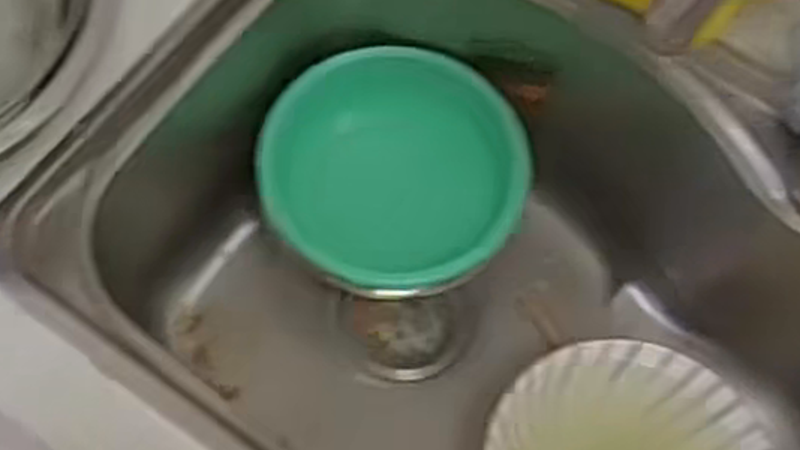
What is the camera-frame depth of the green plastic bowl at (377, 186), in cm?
86.2
